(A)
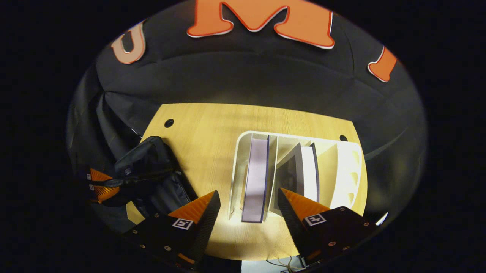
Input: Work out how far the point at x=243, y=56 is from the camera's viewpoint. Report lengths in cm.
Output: It's about 25.4cm away.
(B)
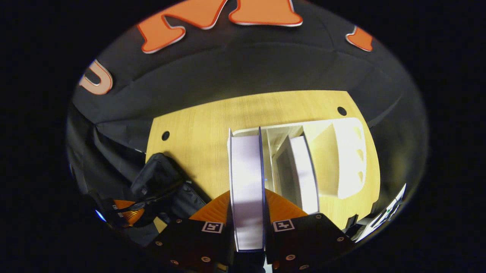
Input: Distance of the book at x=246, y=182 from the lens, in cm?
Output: About 11.6cm.
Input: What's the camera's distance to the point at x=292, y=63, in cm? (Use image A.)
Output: The camera is 25.2cm from the point at x=292, y=63.
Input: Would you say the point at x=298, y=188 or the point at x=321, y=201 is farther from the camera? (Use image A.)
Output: the point at x=321, y=201
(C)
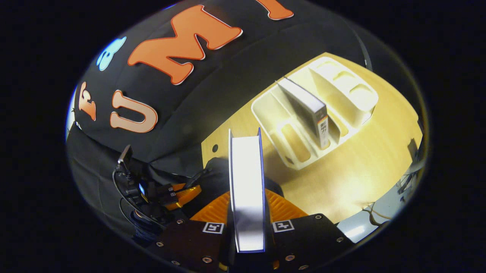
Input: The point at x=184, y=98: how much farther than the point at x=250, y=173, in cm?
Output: The point at x=184, y=98 sits 33.8cm further back.
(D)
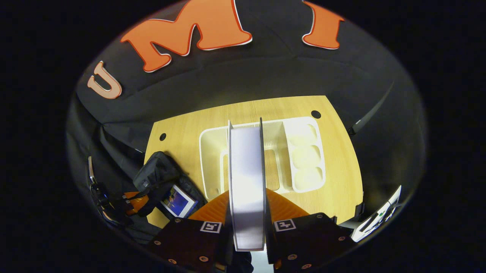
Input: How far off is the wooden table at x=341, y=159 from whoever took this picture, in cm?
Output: About 38.9cm.
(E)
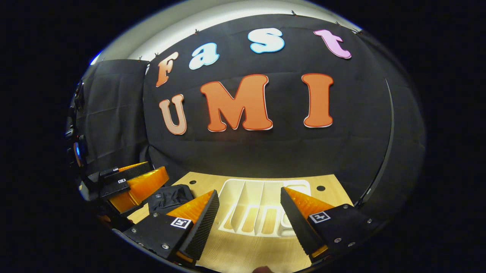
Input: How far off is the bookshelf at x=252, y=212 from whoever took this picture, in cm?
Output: The depth is 44.1cm.
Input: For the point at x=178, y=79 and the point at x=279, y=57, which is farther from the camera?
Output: The point at x=178, y=79 is deeper.
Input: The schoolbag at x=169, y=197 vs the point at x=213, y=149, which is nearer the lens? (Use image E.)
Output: The schoolbag at x=169, y=197 is closer.
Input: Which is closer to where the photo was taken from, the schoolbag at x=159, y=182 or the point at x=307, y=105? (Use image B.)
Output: The schoolbag at x=159, y=182 is closer.
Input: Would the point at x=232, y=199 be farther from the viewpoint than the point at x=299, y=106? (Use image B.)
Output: Nope.
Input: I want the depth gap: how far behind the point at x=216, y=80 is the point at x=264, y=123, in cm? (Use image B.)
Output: Something like 9.6cm.
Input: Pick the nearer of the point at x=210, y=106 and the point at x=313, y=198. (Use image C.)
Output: The point at x=313, y=198 is in front.
